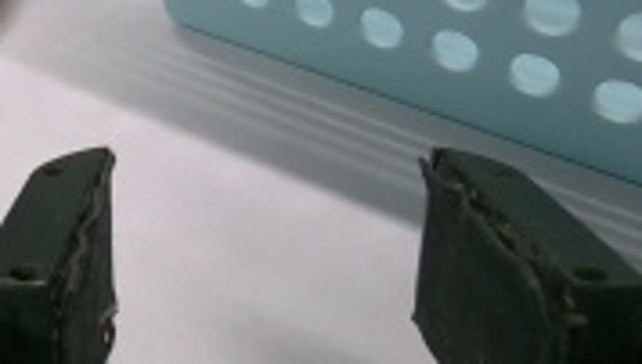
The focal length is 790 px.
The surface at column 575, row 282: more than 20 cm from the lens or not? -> No
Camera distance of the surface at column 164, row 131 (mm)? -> Close to 171 mm.
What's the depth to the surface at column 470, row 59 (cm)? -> 15 cm or so.
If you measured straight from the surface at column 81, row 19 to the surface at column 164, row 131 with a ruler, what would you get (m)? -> Around 0.05 m.
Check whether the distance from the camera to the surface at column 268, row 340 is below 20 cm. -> Yes
